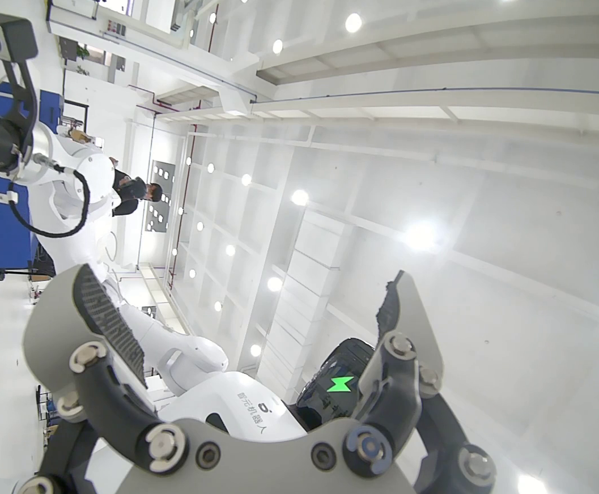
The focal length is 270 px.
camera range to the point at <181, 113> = 7.7 m
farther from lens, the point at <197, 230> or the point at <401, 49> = the point at <197, 230>
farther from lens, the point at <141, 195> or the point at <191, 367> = the point at <141, 195>
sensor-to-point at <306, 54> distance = 4.9 m
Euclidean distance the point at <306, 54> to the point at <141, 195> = 4.1 m
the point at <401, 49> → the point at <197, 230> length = 6.6 m
